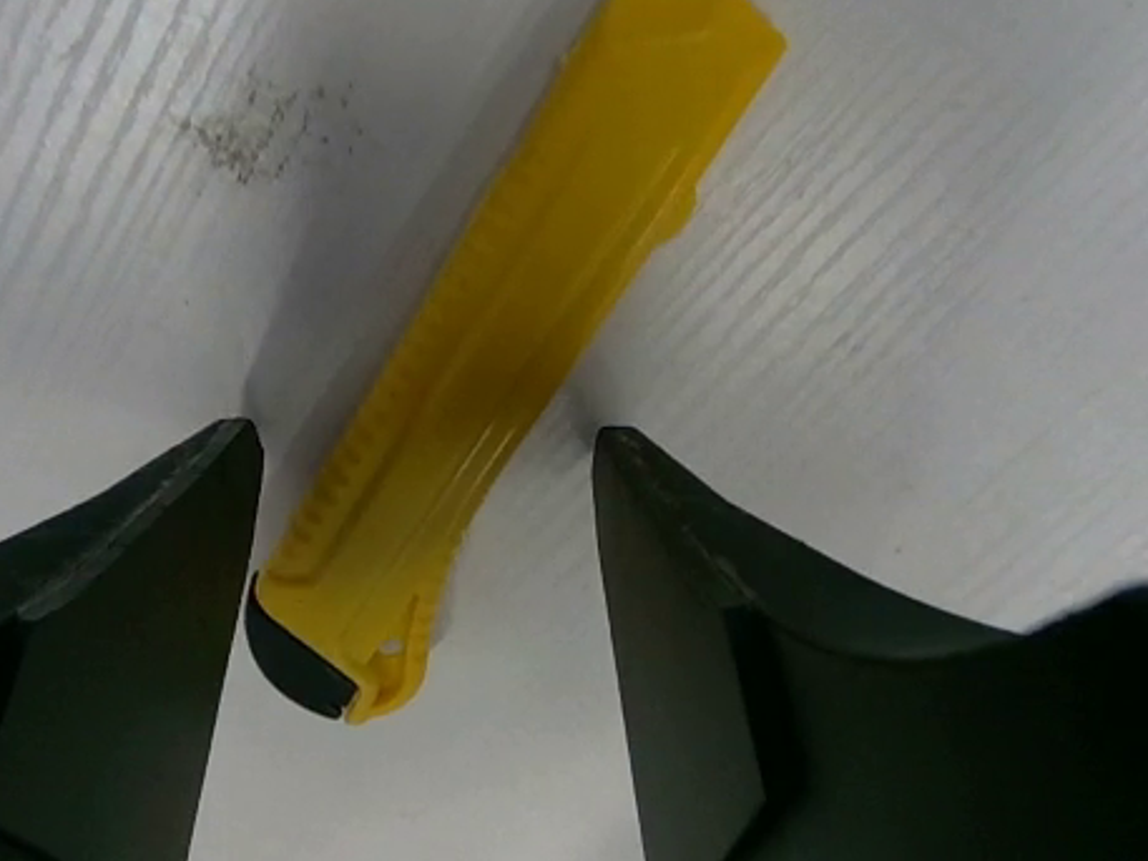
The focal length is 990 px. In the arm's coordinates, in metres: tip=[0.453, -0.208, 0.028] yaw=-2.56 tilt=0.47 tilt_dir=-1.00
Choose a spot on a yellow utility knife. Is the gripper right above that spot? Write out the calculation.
Yellow utility knife: pixel (674, 61)
Where the gripper would land: (422, 447)
Error right in the picture ≈ 0.032 m
Error up in the picture ≈ 0.058 m
Picture right, in the arm's axes = (cos(yaw), sin(yaw)) = (cos(-2.56), sin(-2.56)) = (-0.836, -0.549)
Picture up, in the arm's axes = (-sin(yaw), cos(yaw)) = (0.549, -0.836)
Move = error right × picture right + error up × picture up = 0.032 × (-0.836, -0.549) + 0.058 × (0.549, -0.836) = (0.005, -0.066) m
Target = tip + move = (0.453, -0.208) + (0.005, -0.066) = (0.458, -0.274) m
Length of the move = √(0.005² + (-0.066)²) = 0.066 m
Lined up (within 0.02 m)? 0.066 ≥ 0.02, so no
